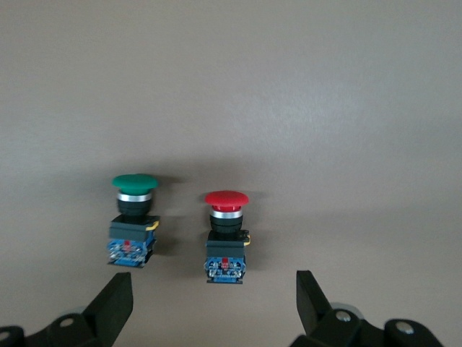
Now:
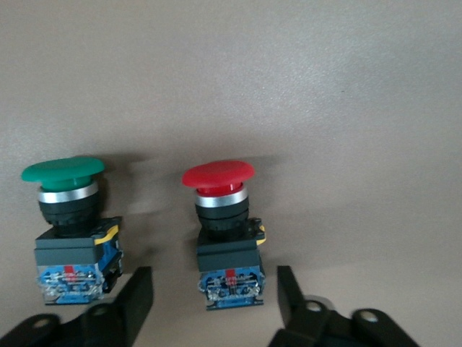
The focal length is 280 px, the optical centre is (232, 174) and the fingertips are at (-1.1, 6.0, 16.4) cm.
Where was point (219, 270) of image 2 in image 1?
[218, 257]
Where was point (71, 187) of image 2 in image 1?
[137, 194]
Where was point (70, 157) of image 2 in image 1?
[136, 174]
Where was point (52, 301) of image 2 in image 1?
[112, 262]
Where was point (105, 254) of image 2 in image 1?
[148, 238]
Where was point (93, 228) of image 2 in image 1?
[144, 220]
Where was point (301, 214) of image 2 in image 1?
[274, 231]
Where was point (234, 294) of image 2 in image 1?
[225, 274]
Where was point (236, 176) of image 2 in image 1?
[237, 201]
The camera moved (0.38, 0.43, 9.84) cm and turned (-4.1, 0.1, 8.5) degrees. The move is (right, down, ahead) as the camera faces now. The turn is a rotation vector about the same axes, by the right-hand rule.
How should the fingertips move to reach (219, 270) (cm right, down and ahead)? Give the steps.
In image 1: (218, 257)
Lens distortion: small
With the camera's turn undone = (218, 257) rotated by (4.1, -0.1, -8.5) degrees = (229, 237)
Shift in y = 237 - 270 = -33 px
Pixels from centre = 237 - 174 = 63 px
Depth = (focal length * move down - pixels from centre * move ahead) / shift = (280 * 0.43 - 63 * 9.84) / (-33) = (120.4 - 619.92) / (-33) = -499.52 / (-33) = 15.1 cm
Right of the camera = (x - centre x) * depth / focal length = (219 - 232) * 15.1 / 280 = -0.7 cm
Down from the camera = (y - centre y) * depth / focal length = (270 - 174) * 15.1 / 280 = 5.2 cm
Offset = (right, down, depth) - fingertips = (-0.7, 5.2, 15.1) - (-1.1, 6.0, 16.4) = (0.4, -0.8, -1.3) cm
Would closing now pinch that exact spot? yes
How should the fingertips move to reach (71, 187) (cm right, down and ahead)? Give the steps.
In image 1: (137, 194)
Lens distortion: small
With the camera's turn undone = (137, 194) rotated by (4.1, -0.1, -8.5) degrees = (139, 188)
Shift in x = 139 - 71 = 68 px
Pixels from centre = 139 - 232 = -93 px
Depth = (focal length * move right - pixels from centre * move ahead) / shift = (280 * 0.38 - (-93) * 9.84) / 68 = (106.4 - (-915.12)) / 68 = 1021.52 / 68 = 15.0 cm
Right of the camera = (x - centre x) * depth / focal length = (71 - 232) * 15.0 / 280 = -8.6 cm
Down from the camera = (y - centre y) * depth / focal length = (187 - 174) * 15.0 / 280 = 0.7 cm
Offset = (right, down, depth) - fingertips = (-8.6, 0.7, 15.0) - (-1.1, 6.0, 16.4) = (-7.5, -5.3, -1.4) cm
Would closing now pinch that exact spot? no
